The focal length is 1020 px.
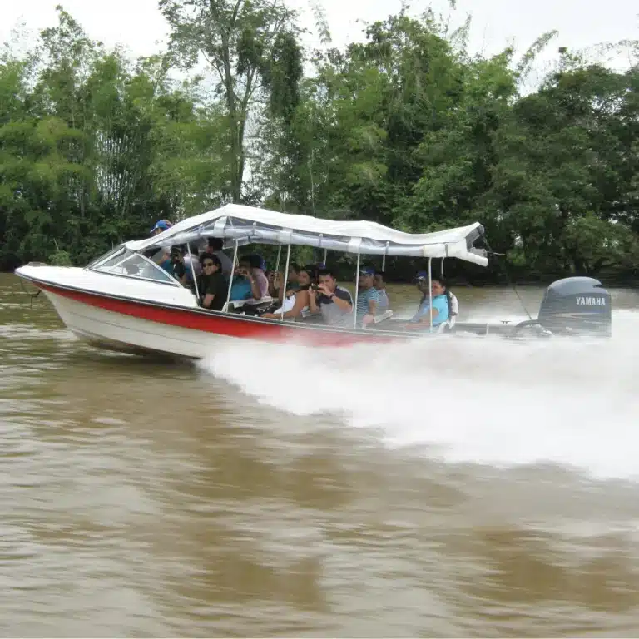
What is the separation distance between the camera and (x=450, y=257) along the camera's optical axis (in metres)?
12.2

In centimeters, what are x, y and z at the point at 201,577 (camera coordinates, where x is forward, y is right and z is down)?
(527, -61, 133)

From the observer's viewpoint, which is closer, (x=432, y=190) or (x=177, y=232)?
(x=177, y=232)

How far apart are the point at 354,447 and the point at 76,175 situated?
145 ft

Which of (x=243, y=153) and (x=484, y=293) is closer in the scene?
(x=484, y=293)

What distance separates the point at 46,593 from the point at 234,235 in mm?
7734

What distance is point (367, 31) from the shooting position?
4984 cm

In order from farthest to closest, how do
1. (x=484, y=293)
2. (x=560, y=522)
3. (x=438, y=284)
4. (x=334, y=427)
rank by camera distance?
(x=484, y=293) > (x=438, y=284) > (x=334, y=427) > (x=560, y=522)

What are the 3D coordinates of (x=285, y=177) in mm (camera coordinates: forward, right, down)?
(43219, -1429, -6015)

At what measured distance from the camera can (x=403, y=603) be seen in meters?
4.94

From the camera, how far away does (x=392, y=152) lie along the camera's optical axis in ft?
151

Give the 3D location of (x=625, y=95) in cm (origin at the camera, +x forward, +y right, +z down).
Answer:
(4066, 1220, -894)

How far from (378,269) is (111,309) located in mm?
3319

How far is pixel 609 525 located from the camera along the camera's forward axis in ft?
20.6

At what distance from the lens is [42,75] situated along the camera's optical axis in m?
52.2

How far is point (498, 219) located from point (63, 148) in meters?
22.3

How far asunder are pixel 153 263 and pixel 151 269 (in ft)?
0.32

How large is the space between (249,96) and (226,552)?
125 ft

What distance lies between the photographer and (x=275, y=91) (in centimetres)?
4119

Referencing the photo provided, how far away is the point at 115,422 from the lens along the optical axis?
31.0ft

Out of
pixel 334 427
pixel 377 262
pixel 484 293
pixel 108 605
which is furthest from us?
pixel 484 293

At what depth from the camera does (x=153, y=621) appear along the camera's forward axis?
468cm
